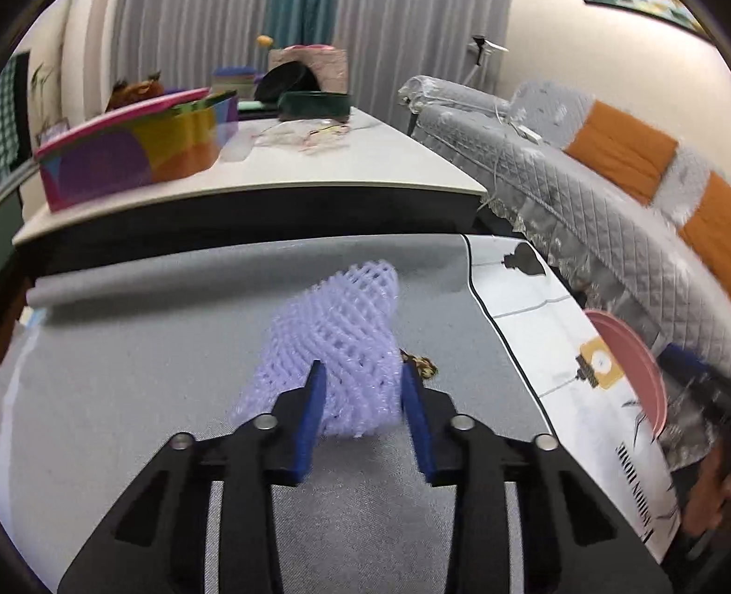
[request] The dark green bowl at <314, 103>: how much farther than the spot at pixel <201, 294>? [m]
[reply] 0.199
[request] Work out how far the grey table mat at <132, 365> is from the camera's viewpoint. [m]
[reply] 0.178
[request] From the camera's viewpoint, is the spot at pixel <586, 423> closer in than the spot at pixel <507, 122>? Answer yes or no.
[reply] yes
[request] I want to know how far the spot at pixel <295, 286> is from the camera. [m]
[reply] 0.257
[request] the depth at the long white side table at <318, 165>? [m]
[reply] 0.262
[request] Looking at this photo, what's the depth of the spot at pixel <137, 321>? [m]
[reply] 0.210
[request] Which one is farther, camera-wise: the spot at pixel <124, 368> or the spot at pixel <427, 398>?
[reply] spot at pixel <124, 368>
